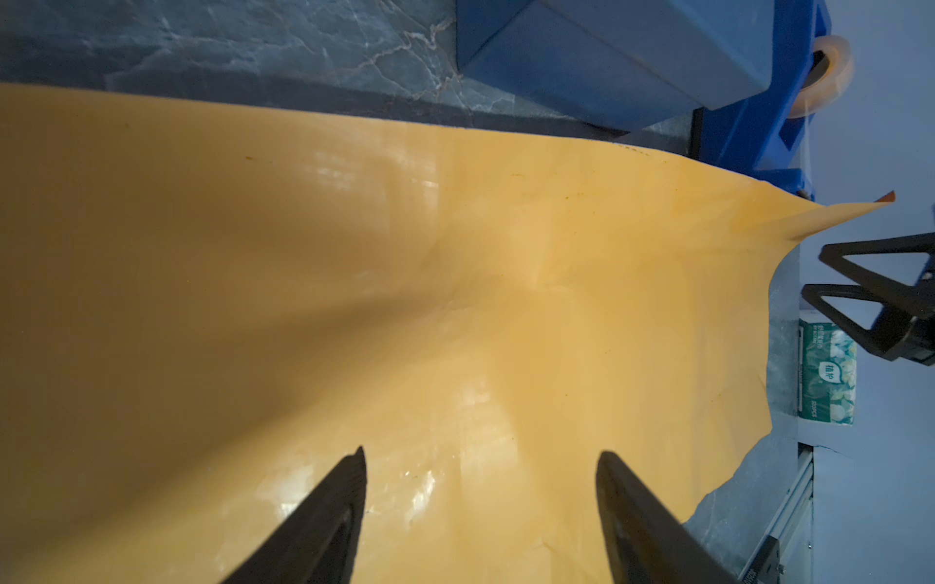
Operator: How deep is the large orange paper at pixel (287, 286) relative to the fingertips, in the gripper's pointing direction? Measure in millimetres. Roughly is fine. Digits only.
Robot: 39
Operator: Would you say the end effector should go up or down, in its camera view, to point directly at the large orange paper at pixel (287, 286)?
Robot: up
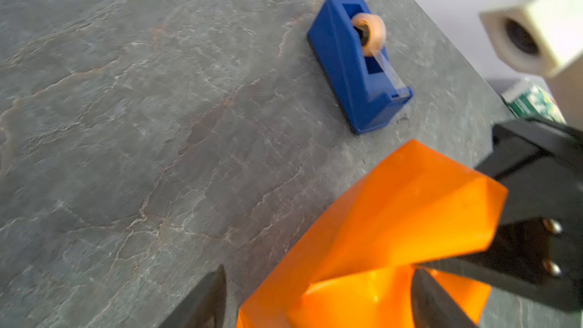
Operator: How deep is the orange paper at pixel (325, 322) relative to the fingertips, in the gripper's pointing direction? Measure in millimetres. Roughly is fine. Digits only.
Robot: 7
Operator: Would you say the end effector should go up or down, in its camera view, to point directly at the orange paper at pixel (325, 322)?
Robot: down
